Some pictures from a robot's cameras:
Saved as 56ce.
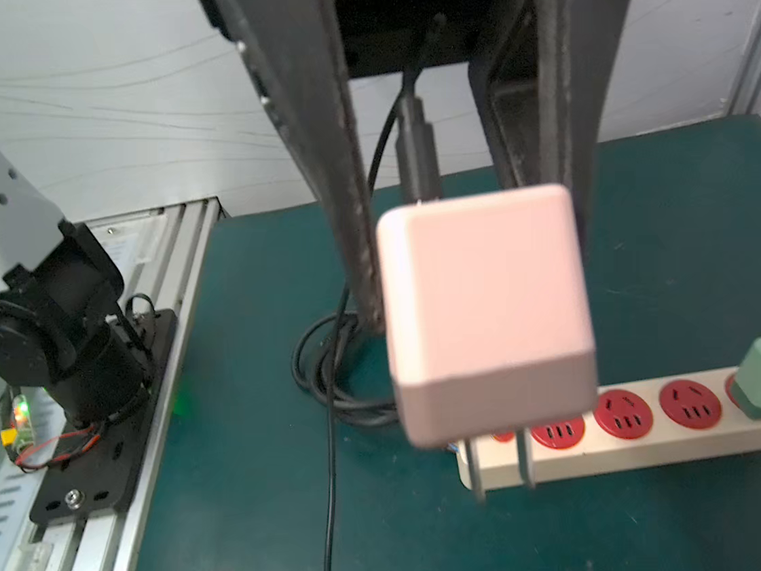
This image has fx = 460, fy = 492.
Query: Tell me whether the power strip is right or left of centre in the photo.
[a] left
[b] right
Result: [b] right
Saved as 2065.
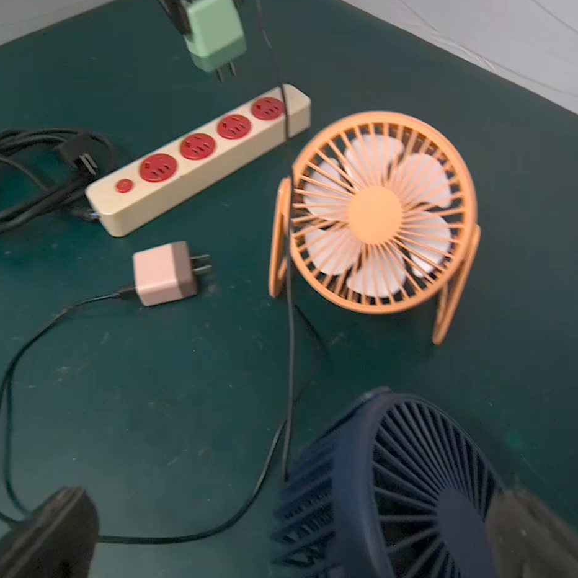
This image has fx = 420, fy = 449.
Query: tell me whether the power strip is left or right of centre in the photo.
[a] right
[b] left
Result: [b] left
